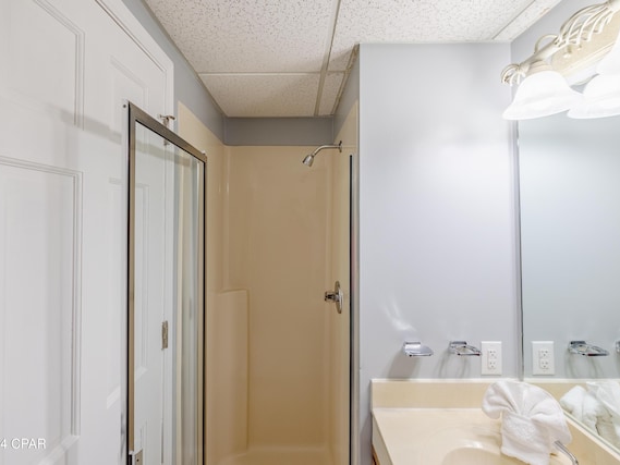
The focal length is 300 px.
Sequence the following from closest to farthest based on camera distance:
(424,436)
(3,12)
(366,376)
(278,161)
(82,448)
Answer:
1. (3,12)
2. (82,448)
3. (424,436)
4. (366,376)
5. (278,161)

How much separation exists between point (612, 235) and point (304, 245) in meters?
1.57

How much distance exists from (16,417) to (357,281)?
39.5 inches

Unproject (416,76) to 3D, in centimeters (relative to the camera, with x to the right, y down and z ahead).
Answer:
(43, -63, 121)

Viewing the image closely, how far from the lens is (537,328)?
112 cm

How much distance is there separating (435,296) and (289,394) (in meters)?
1.42

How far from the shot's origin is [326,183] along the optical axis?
2.13m

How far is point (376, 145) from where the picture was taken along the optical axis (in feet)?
3.96

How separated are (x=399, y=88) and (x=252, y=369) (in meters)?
1.95

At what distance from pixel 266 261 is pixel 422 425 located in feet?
4.51

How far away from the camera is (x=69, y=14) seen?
2.31 ft

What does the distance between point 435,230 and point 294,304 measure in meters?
1.23

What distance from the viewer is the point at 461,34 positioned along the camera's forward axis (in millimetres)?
1152

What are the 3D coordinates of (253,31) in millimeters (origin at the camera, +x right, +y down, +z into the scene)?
(-212, -757, 1132)

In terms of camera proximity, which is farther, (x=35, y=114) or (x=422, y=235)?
(x=422, y=235)

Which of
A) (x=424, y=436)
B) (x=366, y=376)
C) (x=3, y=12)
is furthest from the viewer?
(x=366, y=376)

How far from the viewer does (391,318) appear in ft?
3.91

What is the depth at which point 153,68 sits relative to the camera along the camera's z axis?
1071 mm

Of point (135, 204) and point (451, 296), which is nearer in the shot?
point (135, 204)

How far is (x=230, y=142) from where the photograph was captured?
213cm

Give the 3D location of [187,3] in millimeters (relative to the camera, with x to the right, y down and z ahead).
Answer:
(-401, -752, 996)

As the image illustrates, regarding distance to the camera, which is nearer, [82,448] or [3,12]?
[3,12]

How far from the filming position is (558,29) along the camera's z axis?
0.99 meters
